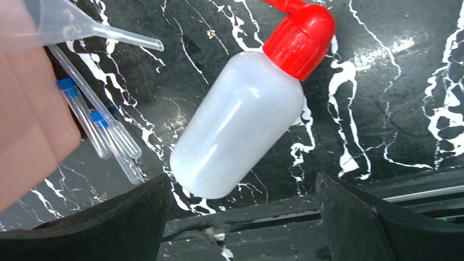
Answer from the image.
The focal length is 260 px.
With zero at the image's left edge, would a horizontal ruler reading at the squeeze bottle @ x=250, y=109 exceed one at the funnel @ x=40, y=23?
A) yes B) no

A

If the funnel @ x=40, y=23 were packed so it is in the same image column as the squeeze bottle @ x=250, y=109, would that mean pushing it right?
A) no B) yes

B

